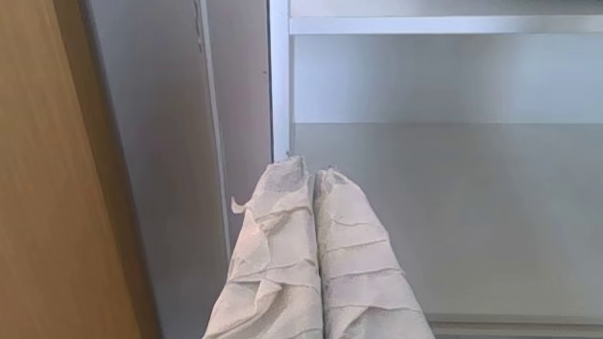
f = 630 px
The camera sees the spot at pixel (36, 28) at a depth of 37 cm.
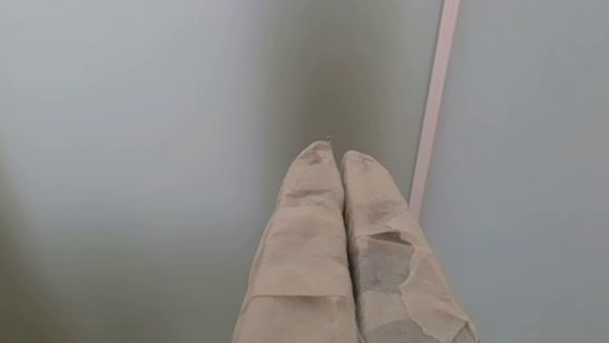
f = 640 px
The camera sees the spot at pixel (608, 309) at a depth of 72 cm.
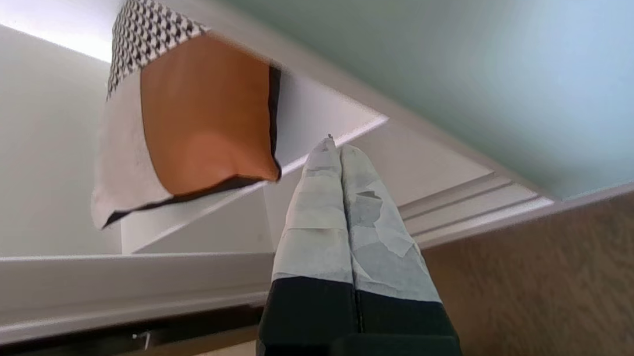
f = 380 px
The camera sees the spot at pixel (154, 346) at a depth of 91 cm.
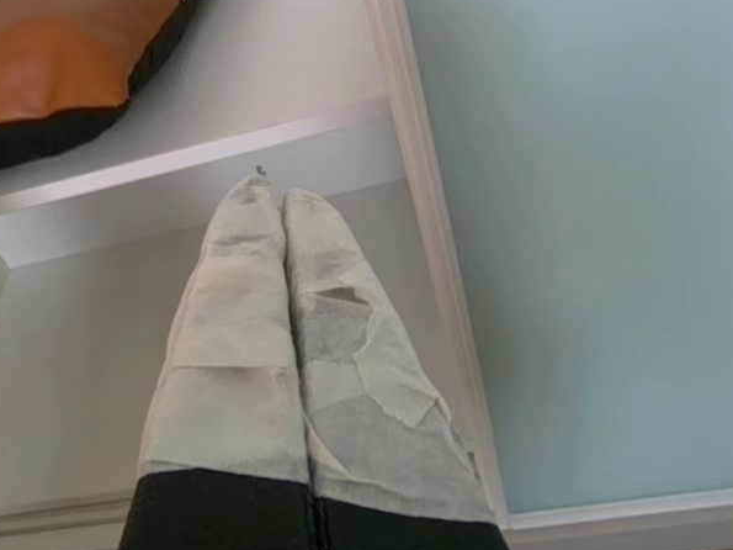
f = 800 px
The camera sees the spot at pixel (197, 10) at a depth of 73 cm.
